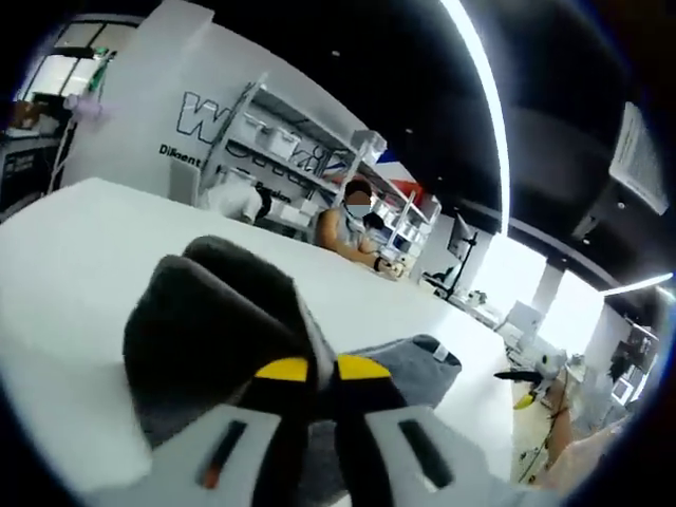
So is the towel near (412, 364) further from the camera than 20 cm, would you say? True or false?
true

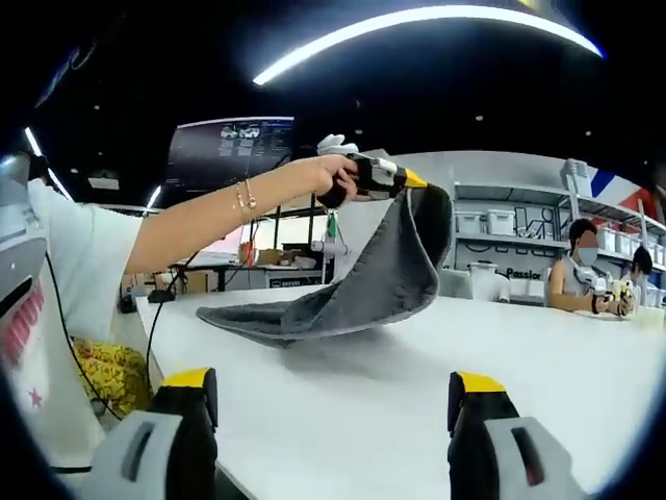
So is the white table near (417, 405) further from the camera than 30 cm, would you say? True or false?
false

